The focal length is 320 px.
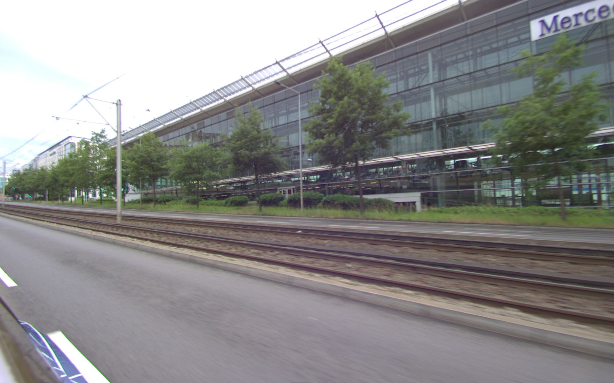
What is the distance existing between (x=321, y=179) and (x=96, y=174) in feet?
144

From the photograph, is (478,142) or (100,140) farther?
(100,140)

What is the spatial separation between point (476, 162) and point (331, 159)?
1301 inches

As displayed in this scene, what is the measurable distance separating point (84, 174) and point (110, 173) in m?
15.1

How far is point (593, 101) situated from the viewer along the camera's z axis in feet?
46.0

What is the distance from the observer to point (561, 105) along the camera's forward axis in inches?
669

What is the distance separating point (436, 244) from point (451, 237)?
997mm

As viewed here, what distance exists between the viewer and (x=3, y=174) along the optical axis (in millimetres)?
52626

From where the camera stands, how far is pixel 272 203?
131 ft

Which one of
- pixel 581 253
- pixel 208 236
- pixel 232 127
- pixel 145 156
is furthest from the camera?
pixel 145 156

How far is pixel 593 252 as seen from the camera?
739cm

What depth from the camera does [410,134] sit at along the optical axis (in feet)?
77.0

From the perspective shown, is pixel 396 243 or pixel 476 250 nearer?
pixel 476 250

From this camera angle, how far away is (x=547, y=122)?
15.5 metres

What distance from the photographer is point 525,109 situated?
17.6 m

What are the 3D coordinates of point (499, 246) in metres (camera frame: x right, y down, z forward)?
(5.31, 1.47, 8.59)

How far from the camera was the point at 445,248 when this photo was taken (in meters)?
8.10

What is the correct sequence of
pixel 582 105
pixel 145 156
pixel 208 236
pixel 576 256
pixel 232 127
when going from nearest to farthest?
1. pixel 576 256
2. pixel 208 236
3. pixel 582 105
4. pixel 232 127
5. pixel 145 156

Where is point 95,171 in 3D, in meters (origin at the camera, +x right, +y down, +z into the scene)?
(-39.31, -3.45, 60.79)

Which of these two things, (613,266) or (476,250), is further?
(476,250)

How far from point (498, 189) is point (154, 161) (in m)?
43.2

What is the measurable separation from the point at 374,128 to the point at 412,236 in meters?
17.2

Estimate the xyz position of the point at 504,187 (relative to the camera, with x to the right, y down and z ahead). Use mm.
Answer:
(18869, -235, 29771)
